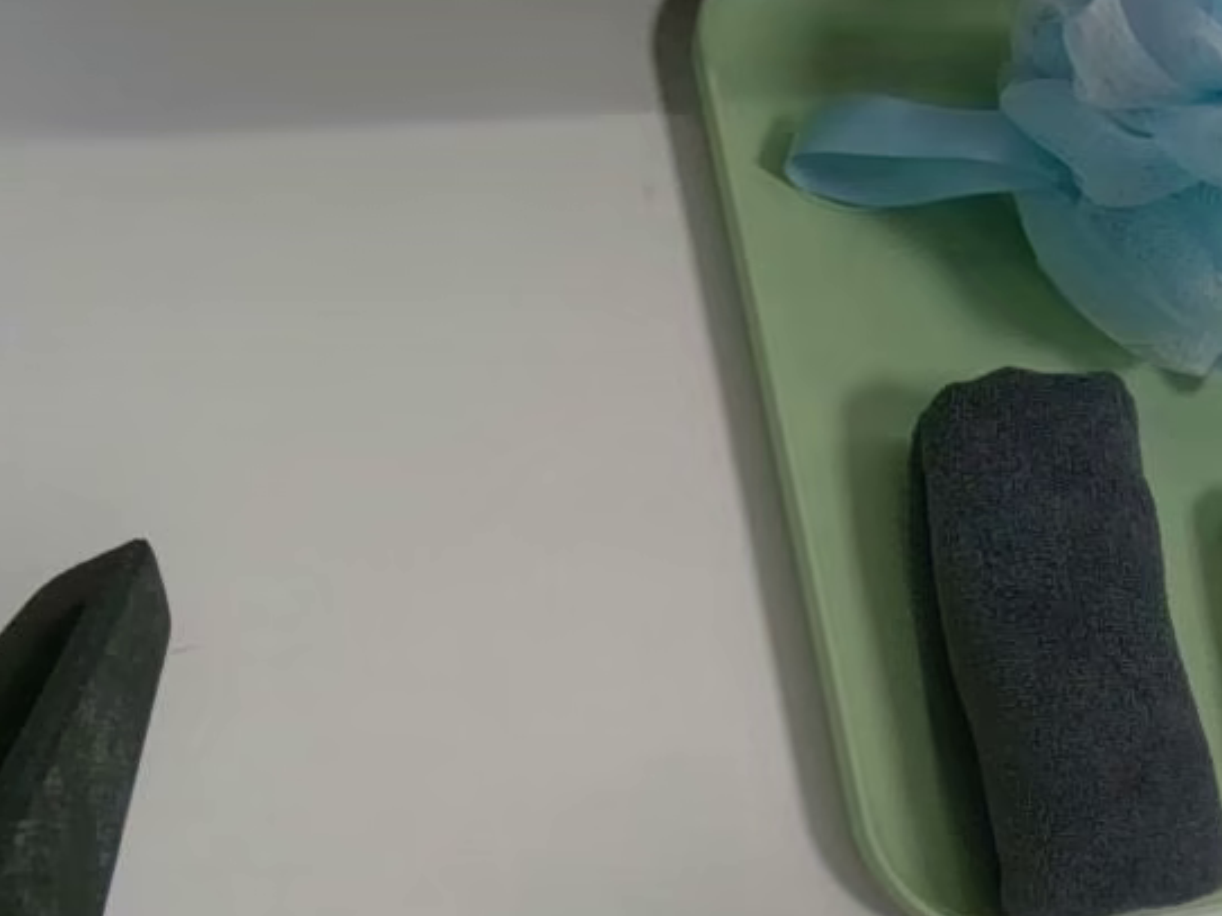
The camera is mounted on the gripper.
[INFO] width (the grey towel): 0.050 m.
[INFO] the grey towel depth from viewpoint: 0.334 m.
[INFO] the grey towel end-to-end length: 0.125 m.
